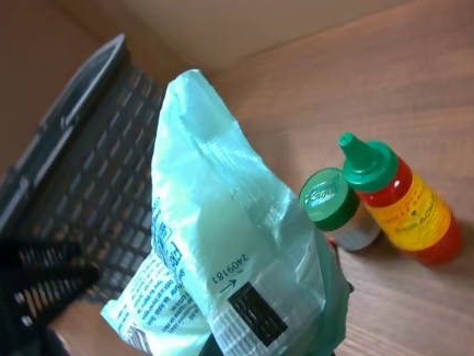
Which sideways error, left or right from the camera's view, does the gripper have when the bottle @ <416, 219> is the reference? left
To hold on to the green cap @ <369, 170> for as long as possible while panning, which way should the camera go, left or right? right
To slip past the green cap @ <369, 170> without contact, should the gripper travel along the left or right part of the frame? left
